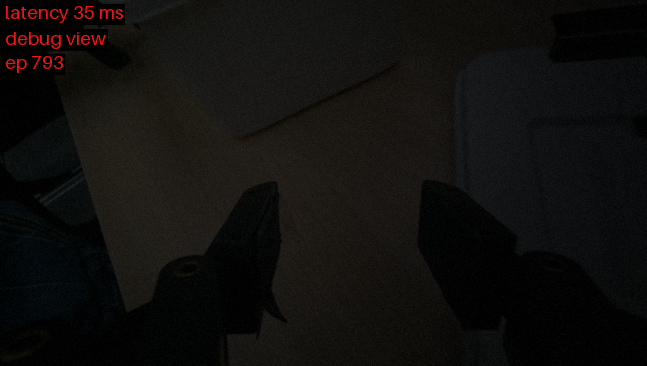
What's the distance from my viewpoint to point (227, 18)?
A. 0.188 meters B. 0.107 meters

A. 0.188 meters

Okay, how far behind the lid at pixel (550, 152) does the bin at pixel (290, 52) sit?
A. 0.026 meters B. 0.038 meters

B. 0.038 meters

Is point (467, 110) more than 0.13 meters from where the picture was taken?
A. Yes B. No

A. Yes

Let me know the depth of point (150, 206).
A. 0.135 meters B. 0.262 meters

B. 0.262 meters

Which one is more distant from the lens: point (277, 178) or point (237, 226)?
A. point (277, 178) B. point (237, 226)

A. point (277, 178)

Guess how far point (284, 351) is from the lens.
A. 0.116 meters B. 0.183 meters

B. 0.183 meters

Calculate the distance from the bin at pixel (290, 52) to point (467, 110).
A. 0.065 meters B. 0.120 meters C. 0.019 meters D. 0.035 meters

B. 0.120 meters

